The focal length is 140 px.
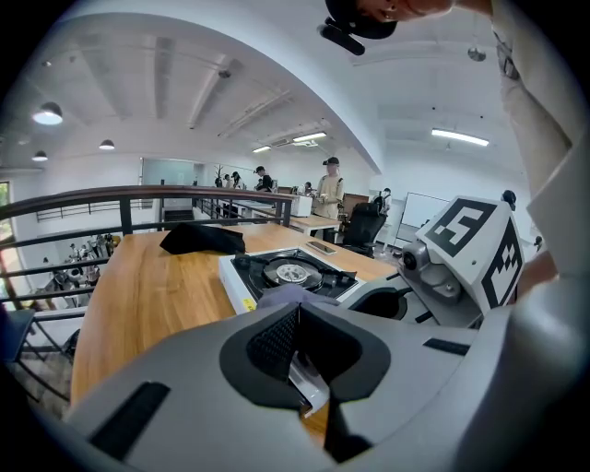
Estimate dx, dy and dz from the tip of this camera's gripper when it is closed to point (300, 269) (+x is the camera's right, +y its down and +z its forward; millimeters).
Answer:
(2, 26, 202)

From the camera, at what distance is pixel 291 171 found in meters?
5.648

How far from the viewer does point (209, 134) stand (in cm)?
442.3

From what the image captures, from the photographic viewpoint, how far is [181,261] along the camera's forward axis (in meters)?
0.379

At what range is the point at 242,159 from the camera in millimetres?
5618

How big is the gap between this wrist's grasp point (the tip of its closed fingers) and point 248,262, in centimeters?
22.3

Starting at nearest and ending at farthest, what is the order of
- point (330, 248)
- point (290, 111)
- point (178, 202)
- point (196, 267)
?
1. point (196, 267)
2. point (330, 248)
3. point (290, 111)
4. point (178, 202)

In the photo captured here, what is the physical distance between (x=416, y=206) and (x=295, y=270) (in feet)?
14.413

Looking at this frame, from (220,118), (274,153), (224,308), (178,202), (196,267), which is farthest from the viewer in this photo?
(274,153)

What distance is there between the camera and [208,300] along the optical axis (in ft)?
0.882

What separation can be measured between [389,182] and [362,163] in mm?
1116

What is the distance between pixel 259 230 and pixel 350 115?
2.206m

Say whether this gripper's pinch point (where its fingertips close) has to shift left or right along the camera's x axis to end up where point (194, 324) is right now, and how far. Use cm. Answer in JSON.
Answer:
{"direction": "left", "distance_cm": 19.8}

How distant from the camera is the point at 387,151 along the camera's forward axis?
338.2cm

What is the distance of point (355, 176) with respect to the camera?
4291mm

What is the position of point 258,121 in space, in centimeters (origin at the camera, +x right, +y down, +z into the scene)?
(-123.0, -377.2, 377.4)

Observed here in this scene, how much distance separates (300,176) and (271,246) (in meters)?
5.328

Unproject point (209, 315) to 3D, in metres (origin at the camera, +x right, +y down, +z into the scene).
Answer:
(-0.173, 0.163, 0.230)

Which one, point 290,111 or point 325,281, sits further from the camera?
point 290,111

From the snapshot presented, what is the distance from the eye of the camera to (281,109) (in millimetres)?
3061

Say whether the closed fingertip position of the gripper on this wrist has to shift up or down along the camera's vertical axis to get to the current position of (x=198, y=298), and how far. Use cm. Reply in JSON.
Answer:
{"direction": "down", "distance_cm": 9.2}

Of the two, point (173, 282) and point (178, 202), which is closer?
point (173, 282)

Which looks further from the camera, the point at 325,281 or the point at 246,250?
the point at 246,250

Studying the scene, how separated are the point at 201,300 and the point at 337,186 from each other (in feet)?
6.804

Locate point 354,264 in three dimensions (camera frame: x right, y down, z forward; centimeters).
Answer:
(26.1, 13.0, 58.5)

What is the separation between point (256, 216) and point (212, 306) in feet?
6.538

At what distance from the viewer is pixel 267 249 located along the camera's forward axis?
0.609m
